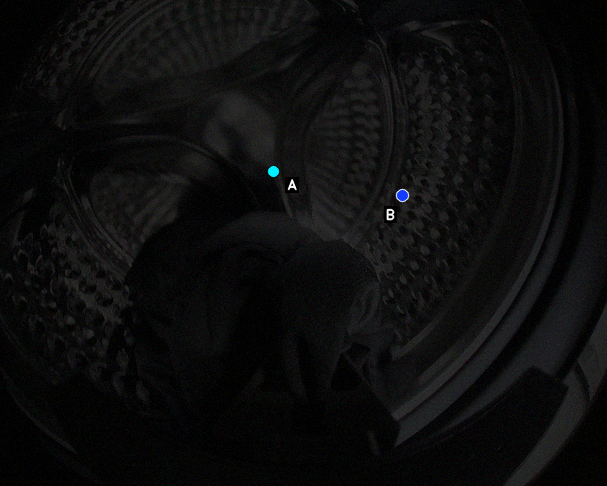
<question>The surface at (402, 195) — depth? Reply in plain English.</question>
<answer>Maybe 10.2 inches.</answer>
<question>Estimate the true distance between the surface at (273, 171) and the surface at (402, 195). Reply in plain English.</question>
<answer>They're about 9.1 inches apart.</answer>
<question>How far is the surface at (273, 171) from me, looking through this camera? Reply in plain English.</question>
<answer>Depth: 6.8 inches.</answer>
